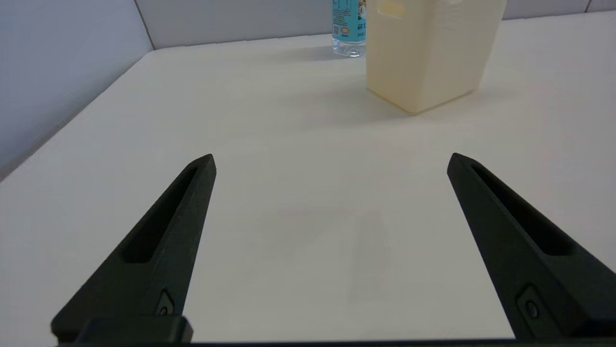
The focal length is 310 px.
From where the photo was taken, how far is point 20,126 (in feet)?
1.163

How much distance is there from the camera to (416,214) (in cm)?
23.4

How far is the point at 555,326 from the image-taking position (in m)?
0.068

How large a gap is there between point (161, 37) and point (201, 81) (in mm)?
221

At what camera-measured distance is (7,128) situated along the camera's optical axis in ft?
1.116

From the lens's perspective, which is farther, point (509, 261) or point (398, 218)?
point (398, 218)

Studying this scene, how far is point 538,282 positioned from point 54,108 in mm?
514

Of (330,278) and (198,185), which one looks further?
(330,278)

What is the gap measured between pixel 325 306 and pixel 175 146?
24.0 cm

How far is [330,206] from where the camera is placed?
0.247 meters

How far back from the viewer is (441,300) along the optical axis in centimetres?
18.2

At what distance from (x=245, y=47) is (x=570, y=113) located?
0.492 metres

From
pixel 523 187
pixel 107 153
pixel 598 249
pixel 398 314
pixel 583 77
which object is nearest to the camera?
pixel 398 314

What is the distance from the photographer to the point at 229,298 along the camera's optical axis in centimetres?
19.4

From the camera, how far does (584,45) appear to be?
45.2cm

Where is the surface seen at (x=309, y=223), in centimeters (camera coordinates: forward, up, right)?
(23.5, -3.5, -0.3)

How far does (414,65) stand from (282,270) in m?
0.237

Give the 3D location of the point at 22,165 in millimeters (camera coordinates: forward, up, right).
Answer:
(328, 13, -309)

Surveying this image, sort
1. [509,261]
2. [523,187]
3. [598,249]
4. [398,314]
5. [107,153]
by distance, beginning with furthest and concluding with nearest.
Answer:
1. [107,153]
2. [523,187]
3. [598,249]
4. [398,314]
5. [509,261]

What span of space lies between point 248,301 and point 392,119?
0.239 m

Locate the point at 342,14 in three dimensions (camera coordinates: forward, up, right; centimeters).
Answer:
(45.4, 24.0, 4.4)

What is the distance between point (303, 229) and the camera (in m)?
0.231

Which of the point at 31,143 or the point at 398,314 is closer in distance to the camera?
the point at 398,314
